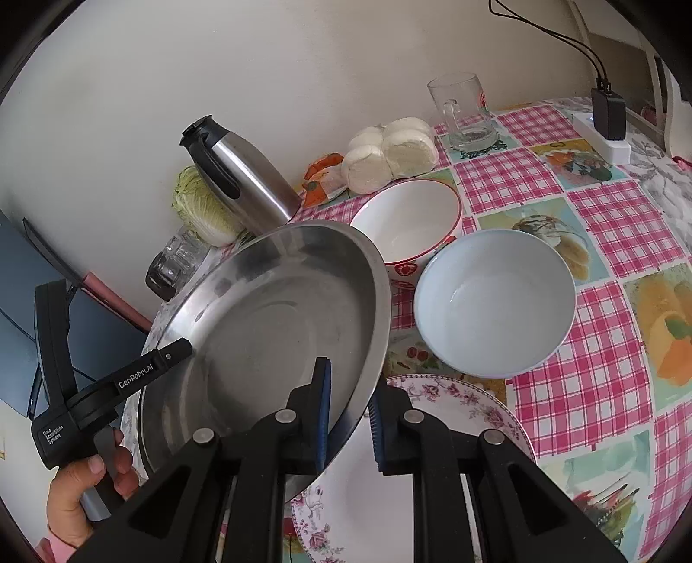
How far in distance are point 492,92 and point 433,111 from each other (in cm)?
14.5

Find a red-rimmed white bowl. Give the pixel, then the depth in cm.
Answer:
[407, 225], 29.0 cm

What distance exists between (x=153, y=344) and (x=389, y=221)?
2.258 feet

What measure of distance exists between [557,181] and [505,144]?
0.13 metres

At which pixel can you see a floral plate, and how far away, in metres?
[454, 416], 0.165 metres

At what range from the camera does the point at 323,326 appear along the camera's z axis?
0.568 ft

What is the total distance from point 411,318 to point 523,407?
5.16 inches

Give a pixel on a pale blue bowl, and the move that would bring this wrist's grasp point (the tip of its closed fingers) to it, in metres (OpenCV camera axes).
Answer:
[495,303], offset (0.113, -0.032, 0.048)

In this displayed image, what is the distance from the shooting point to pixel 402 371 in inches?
8.55

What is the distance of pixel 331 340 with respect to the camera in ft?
0.53

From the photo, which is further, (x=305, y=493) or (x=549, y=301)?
(x=305, y=493)

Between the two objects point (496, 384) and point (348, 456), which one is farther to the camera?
point (348, 456)

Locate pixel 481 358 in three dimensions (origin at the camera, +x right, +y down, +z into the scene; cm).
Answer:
(9.2, 4.1, 15.8)

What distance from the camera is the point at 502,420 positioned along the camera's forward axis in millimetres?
134

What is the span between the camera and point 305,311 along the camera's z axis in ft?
0.62

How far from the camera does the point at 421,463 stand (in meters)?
0.06

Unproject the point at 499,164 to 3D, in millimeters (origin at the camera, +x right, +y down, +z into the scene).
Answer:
(210, -181, 281)

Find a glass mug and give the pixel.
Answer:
(465, 115)

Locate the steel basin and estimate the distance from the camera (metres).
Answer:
(268, 321), 0.205 metres

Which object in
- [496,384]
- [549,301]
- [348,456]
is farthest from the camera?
[348,456]

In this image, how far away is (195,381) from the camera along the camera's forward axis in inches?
8.19

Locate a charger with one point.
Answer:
[606,130]

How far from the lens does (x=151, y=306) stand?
1258 mm
